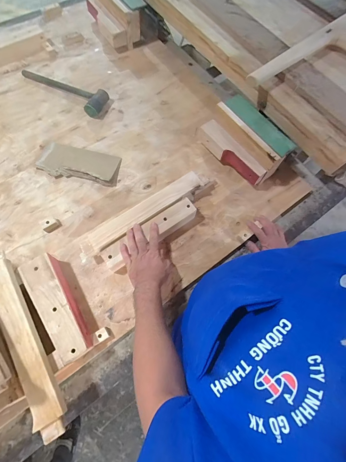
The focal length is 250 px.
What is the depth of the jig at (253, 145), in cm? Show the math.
Endpoints: (216, 105), (280, 165)
Physical span ~ 26.5 cm
Span in the image = sqrt((280 - 216)**2 + (165 - 105)**2) = 88 px
Distance = focal length * physical span / span in the image = 250 * 26.5 / 88 = 75.3 cm
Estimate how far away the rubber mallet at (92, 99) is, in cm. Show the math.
Endpoints: (23, 69), (100, 116)
Physical span ~ 32.1 cm
Span in the image = sqrt((100 - 23)**2 + (116 - 69)**2) = 90 px
Distance = focal length * physical span / span in the image = 250 * 32.1 / 90 = 89.2 cm
